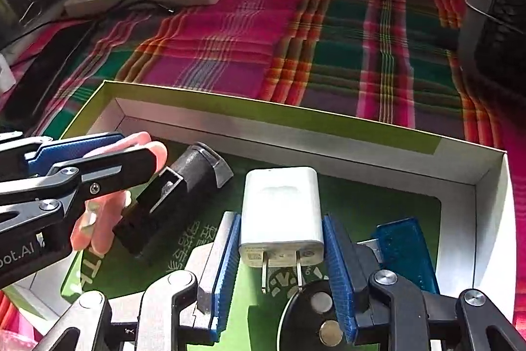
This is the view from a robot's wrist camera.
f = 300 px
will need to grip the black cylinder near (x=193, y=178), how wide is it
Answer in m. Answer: 0.028
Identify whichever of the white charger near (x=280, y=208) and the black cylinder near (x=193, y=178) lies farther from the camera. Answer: black cylinder
